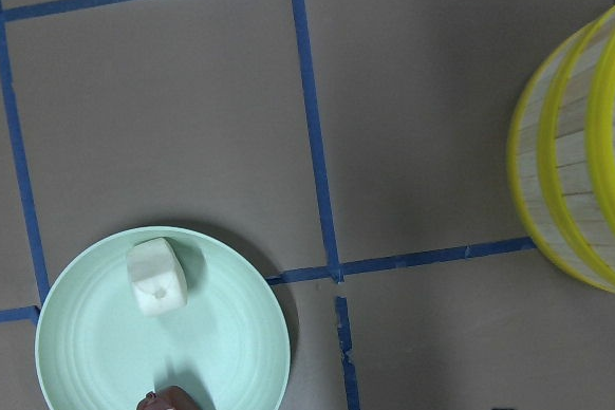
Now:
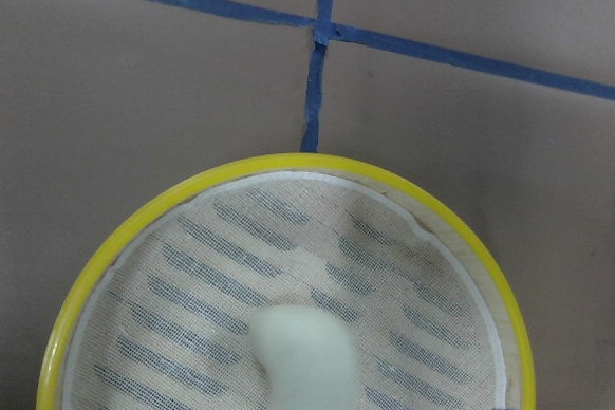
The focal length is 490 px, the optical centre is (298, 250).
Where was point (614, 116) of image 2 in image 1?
out of view
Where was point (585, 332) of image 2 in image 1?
out of view
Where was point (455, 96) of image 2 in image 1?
out of view
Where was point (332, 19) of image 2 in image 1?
out of view
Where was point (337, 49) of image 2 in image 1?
out of view
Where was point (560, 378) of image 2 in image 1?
out of view
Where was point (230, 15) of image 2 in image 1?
out of view
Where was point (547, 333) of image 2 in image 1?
out of view
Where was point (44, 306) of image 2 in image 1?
[472, 163]
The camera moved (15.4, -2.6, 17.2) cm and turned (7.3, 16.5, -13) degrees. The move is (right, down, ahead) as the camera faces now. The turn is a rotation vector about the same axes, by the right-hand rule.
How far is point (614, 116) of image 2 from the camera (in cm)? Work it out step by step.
Match in image 1: out of view, so can't triangulate
Depth ≈ 33.2 cm
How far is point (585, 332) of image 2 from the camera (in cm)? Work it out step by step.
Match in image 1: out of view, so can't triangulate
Depth ≈ 32.0 cm
